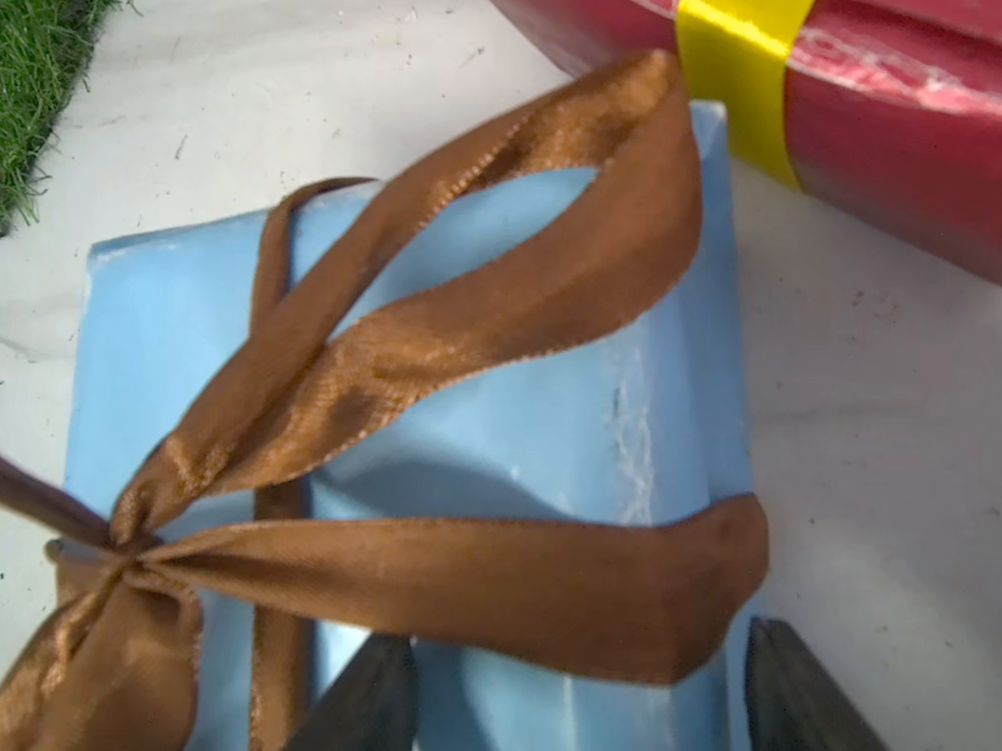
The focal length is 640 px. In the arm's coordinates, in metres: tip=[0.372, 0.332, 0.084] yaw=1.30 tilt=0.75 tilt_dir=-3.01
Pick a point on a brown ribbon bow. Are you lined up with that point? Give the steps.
Brown ribbon bow: at (589, 600)
Spot straight below the gripper: (578, 660)
Error right in the picture ≈ 0.005 m
Error up in the picture ≈ 0.011 m
Picture right, in the arm's axes = (cos(yaw), sin(yaw)) = (cos(1.30), sin(1.30)) = (0.267, 0.964)
Picture up, in the arm's axes = (-sin(yaw), cos(yaw)) = (-0.964, 0.267)
Move = error right * picture right + error up * picture up = 0.005 * (0.267, 0.964) + 0.011 * (-0.964, 0.267) = (-0.009, 0.008) m
New position = tip + move = (0.372, 0.332) + (-0.009, 0.008) = (0.363, 0.340) m
Distance to move = sqrt((-0.009)^2 + 0.008^2) = 0.012 m
Lined up (within 0.02 m)? 0.012 < 0.02, so yes
